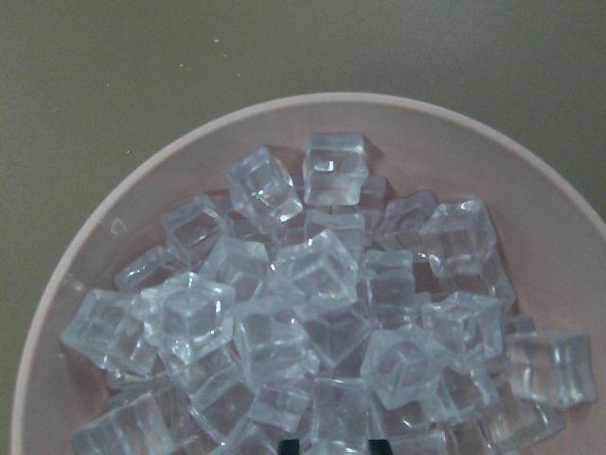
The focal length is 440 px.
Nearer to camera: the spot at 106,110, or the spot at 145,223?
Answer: spot at 145,223
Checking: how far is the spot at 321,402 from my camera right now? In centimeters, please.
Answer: 16.6
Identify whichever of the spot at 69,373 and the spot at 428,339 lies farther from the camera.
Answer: spot at 428,339
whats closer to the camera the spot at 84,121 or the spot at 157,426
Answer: spot at 157,426
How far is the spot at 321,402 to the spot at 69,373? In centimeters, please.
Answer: 8.8
